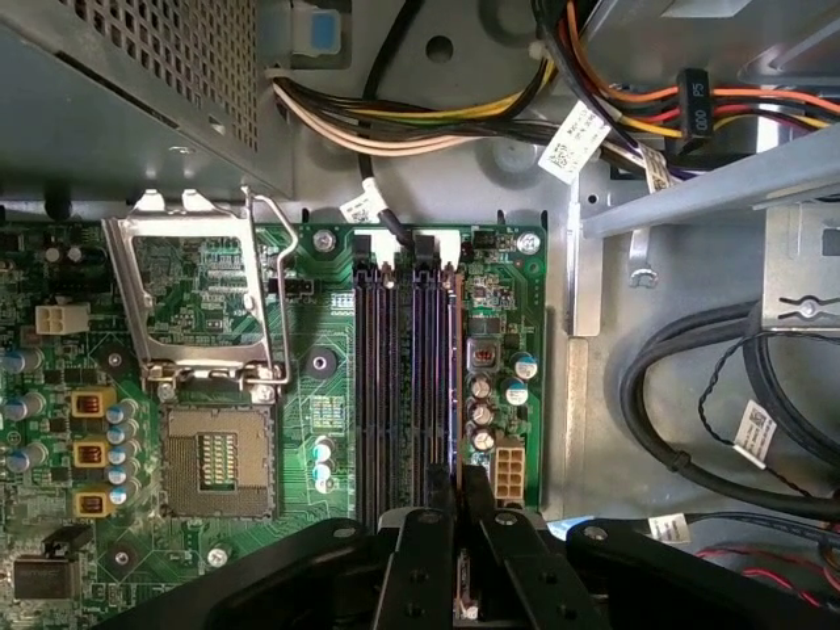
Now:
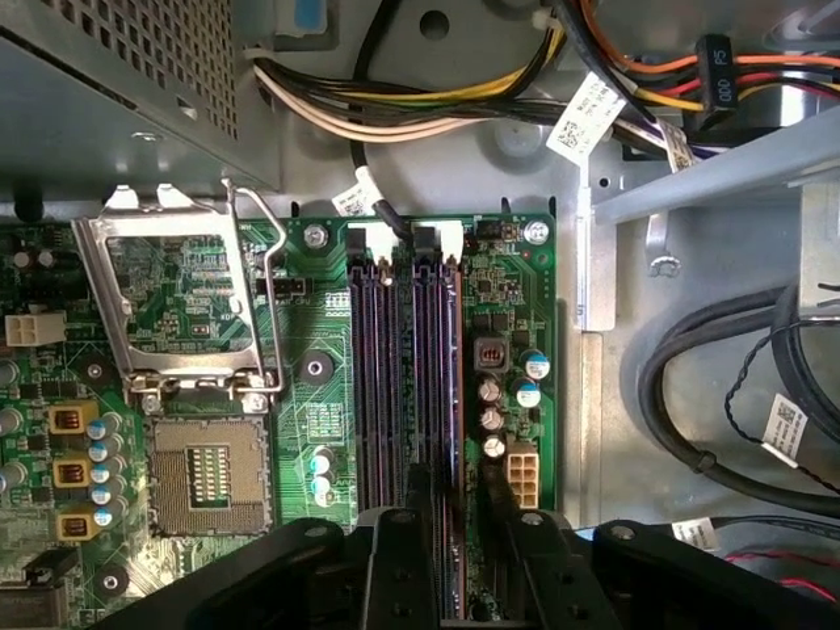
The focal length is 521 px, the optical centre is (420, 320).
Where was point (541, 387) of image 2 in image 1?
[529, 387]
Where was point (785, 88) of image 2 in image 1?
[760, 119]
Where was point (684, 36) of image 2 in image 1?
[667, 68]
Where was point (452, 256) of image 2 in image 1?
[449, 263]
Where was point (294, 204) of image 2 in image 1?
[305, 210]
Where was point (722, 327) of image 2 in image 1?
[698, 336]
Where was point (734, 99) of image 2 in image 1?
[710, 128]
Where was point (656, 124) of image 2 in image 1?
[638, 148]
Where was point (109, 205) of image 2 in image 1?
[138, 207]
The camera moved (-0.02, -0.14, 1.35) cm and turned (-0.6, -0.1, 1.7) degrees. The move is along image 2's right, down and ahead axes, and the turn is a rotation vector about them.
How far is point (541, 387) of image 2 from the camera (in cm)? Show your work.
Match in image 1: (529, 387)
Lens distortion: small
With the camera's turn undone = (529, 387) rotated by (0.6, 0.1, -1.7) degrees = (532, 378)
Parallax in x = 532 - 541 = -9 px, too small to triangulate
Depth by eye ≈ 17.5 cm
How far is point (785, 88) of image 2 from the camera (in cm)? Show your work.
Match in image 1: (760, 119)
Lens distortion: small
With the camera's turn undone = (760, 119) rotated by (0.6, 0.1, -1.7) degrees = (757, 102)
Parallax in x = 757 - 785 = -28 px
Pixels from centre = 757 - 420 = 337 px
Depth = (focal length * move right - pixels from centre * move ahead) / parallax = (521 * (-0.02) - 337 * 1.35) / (-28) = (-10.42 - 454.95) / (-28) = -465.37 / (-28) = 16.6 cm
